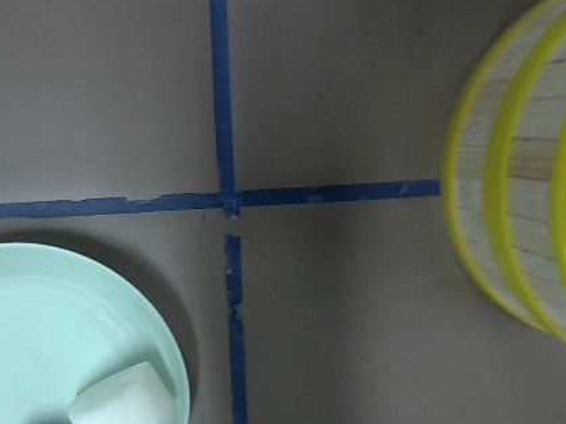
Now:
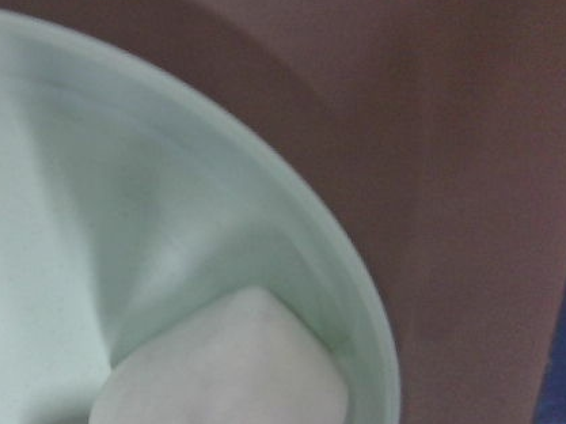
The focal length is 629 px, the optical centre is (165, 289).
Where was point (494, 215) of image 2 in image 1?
[200, 335]
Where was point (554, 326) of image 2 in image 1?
[230, 380]
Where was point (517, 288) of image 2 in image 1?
[214, 364]
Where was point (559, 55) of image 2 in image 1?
[209, 282]
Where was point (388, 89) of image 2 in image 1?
[160, 290]
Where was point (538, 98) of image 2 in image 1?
[206, 295]
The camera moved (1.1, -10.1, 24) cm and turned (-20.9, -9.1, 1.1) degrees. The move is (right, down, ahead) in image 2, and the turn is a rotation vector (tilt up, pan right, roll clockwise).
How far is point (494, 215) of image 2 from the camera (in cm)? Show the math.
Match in image 1: (200, 335)
Lens distortion: small
With the camera's turn undone = (200, 335) rotated by (20.9, 9.1, -1.1) degrees = (305, 96)
Shift in x = 305 − 494 = -189 px
Pixels from centre = 305 − 165 = 140 px
Depth = (focal length × move right − pixels from centre × move ahead) / shift = (629 × 1.1 − 140 × 24) / (-189) = (691.9 − 3360) / (-189) = -2668.1 / (-189) = 14.1 cm
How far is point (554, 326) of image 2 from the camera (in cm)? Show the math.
Match in image 1: (230, 380)
Lens distortion: small
With the camera's turn undone = (230, 380) rotated by (20.9, 9.1, -1.1) degrees = (336, 144)
Shift in x = 336 − 554 = -218 px
Pixels from centre = 336 − 165 = 171 px
Depth = (focal length × move right − pixels from centre × move ahead) / shift = (629 × 1.1 − 171 × 24) / (-218) = (691.9 − 4104) / (-218) = -3412.1 / (-218) = 15.7 cm
